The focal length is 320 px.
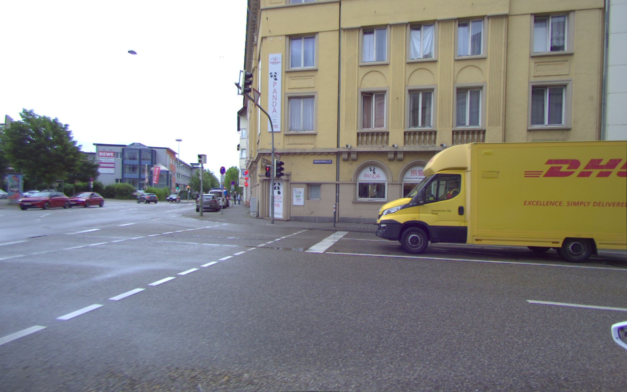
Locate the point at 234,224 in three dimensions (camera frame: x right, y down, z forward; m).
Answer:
(-3.83, 1.20, 15.06)

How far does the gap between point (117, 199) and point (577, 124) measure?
6876cm

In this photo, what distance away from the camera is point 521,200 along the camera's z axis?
25.9 feet

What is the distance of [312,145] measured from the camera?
17229 millimetres

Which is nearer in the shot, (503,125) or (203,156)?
(503,125)

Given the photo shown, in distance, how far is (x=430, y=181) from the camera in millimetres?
8234

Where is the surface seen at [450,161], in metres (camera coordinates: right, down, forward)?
(3.47, -0.92, 8.32)

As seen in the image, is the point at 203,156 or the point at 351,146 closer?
the point at 351,146

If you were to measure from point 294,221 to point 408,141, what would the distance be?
276 inches

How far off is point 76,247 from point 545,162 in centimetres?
1175

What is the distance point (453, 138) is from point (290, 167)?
844cm

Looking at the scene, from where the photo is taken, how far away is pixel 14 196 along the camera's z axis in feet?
111

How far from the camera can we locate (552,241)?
7.76m

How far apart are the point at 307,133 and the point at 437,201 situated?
10.2m

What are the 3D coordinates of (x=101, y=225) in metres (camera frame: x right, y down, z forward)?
(-8.68, 1.05, 13.02)

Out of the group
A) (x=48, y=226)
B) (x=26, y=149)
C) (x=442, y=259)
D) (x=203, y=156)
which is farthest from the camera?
(x=26, y=149)

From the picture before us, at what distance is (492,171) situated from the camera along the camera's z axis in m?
7.99

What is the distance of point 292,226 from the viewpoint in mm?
15019

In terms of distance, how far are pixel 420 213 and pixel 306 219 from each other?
959cm

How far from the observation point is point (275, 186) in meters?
18.8

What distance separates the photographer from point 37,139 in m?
35.4

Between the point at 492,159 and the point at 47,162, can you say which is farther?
the point at 47,162

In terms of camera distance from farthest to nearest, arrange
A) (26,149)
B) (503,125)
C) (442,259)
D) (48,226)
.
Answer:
(26,149) → (503,125) → (48,226) → (442,259)
